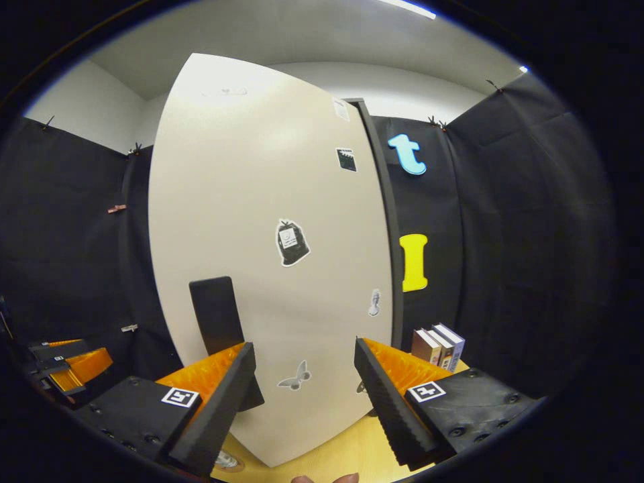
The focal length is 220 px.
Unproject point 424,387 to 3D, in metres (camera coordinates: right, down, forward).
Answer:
(0.050, 0.074, 0.068)

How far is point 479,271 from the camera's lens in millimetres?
844

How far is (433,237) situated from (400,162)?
43.8cm

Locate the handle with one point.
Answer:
(217, 315)

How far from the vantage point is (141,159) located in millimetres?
630

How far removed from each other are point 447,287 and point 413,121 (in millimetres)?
1025

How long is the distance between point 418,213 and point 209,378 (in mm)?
1028

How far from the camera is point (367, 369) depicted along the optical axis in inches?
4.34

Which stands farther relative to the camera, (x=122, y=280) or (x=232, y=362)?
(x=122, y=280)

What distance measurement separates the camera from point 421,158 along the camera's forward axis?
37.04 inches

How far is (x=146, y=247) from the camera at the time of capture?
0.618m

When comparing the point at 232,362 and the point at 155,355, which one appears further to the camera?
the point at 155,355

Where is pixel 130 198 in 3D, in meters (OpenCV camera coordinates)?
(-0.780, -0.214, 0.603)

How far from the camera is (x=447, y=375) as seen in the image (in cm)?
7.6

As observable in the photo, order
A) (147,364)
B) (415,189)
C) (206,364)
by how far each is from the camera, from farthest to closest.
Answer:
(415,189), (147,364), (206,364)

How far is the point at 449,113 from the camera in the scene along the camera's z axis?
0.998 meters

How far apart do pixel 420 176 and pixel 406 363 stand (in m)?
1.051

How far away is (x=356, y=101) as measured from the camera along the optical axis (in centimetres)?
39.1
